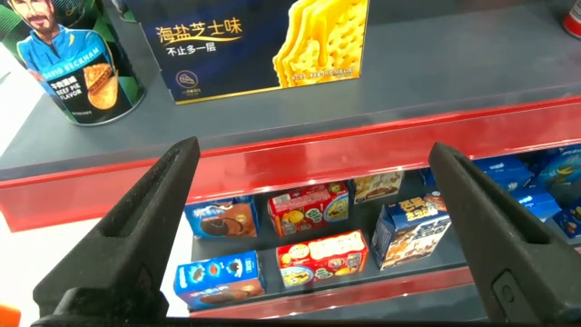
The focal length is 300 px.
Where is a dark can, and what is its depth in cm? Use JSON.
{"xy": [57, 32], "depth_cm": 16.7}
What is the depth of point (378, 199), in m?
0.540
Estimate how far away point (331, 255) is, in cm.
42.1
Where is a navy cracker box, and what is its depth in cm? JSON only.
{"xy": [301, 44], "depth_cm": 19.8}
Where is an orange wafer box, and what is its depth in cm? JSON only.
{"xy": [313, 260], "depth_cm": 41.8}
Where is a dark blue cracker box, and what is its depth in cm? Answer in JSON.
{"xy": [219, 281], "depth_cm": 40.5}
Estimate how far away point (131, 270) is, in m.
0.072
